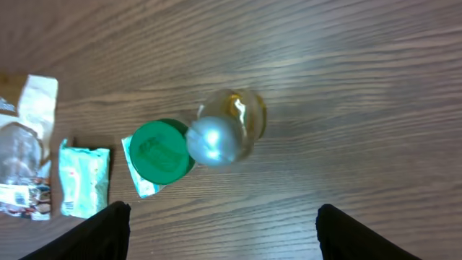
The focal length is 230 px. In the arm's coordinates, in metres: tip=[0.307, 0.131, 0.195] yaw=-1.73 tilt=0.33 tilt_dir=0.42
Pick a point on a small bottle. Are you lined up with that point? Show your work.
Small bottle: at (225, 133)
Spot straight below the gripper: (260, 133)
Gap right in the image ≈ -0.010 m
Gap up in the image ≈ 0.026 m
Image right, in the arm's axes = (cos(yaw), sin(yaw)) = (cos(-1.73), sin(-1.73)) = (-0.159, -0.987)
Image up, in the arm's axes = (-sin(yaw), cos(yaw)) = (0.987, -0.159)
Move = gap right × image right + gap up × image up = -0.010 × (-0.159, -0.987) + 0.026 × (0.987, -0.159) = (0.027, 0.006) m
Goal = tip + move = (0.307, 0.131) + (0.027, 0.006) = (0.334, 0.137) m
Distance to move = √(0.027² + 0.006²) = 0.028 m
Lined up (within 0.02 m)? 0.028 ≥ 0.02, so no
